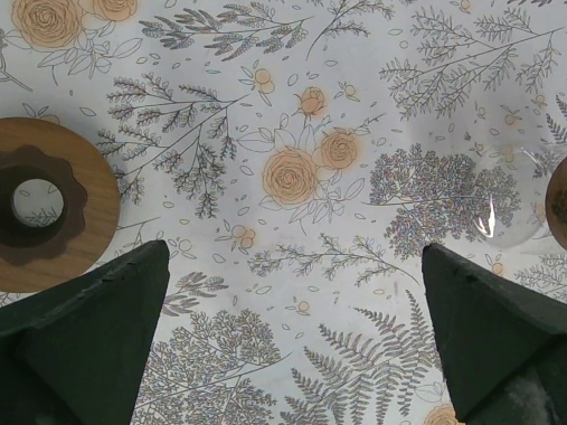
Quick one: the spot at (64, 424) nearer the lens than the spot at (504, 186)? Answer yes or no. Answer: yes
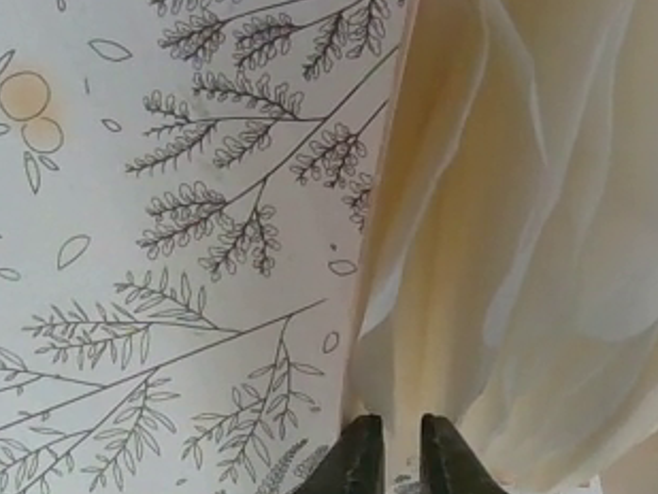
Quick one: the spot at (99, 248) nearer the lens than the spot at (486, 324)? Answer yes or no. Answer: no
